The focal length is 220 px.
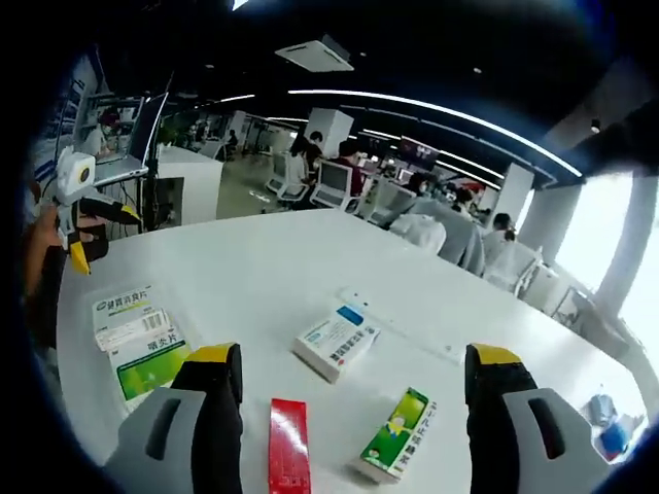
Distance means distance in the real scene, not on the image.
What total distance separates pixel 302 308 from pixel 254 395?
19.6cm

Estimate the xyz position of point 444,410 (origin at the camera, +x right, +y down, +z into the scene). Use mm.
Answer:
(143, 244, 246)

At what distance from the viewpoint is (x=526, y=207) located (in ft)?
14.49

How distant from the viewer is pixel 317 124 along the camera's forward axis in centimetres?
472.0

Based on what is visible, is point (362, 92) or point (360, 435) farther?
point (362, 92)

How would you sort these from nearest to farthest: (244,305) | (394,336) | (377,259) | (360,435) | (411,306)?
1. (360,435)
2. (244,305)
3. (394,336)
4. (411,306)
5. (377,259)

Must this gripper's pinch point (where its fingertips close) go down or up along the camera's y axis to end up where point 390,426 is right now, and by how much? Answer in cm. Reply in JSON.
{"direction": "down", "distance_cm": 12.8}

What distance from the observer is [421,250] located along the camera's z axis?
924 mm

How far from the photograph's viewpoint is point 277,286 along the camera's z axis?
0.42 metres

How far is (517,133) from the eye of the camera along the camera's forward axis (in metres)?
2.66

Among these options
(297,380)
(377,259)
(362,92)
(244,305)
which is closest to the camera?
(297,380)

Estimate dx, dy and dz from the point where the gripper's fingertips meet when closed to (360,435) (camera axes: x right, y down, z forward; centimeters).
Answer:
(0.1, 16.8, 6.6)

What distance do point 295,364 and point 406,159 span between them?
321.9cm

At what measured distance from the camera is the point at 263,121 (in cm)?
466.8

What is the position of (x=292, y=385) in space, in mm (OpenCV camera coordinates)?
(-75, 175, 238)

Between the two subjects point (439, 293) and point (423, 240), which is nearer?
point (439, 293)

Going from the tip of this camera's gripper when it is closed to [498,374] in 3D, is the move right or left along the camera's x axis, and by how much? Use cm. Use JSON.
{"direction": "right", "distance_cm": 5.0}

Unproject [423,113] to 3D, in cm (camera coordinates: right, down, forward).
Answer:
(161.3, -304.9, 397.5)

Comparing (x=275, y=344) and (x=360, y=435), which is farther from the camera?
(x=275, y=344)

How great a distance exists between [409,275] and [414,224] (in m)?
0.52

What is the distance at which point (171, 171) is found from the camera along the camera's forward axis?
1264mm

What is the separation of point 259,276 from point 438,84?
374.2 centimetres

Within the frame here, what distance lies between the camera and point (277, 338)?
0.30 metres

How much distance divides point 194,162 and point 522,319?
7.839 feet

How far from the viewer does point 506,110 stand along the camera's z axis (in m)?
2.24

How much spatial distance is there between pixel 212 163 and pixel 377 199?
202.9 centimetres

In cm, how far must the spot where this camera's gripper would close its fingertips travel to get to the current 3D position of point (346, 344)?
18.8
